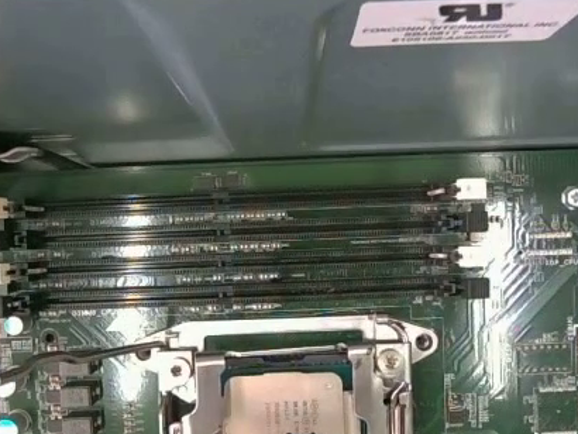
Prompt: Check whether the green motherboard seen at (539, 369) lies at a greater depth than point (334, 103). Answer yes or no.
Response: Yes.

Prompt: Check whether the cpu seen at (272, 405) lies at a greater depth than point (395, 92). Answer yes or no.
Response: Yes.

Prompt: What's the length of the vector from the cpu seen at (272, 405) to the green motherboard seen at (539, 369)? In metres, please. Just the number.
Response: 0.092

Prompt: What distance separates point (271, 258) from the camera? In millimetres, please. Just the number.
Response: 188

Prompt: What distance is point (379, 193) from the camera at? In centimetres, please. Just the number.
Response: 18.8

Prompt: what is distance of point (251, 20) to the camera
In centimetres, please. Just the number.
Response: 7.8

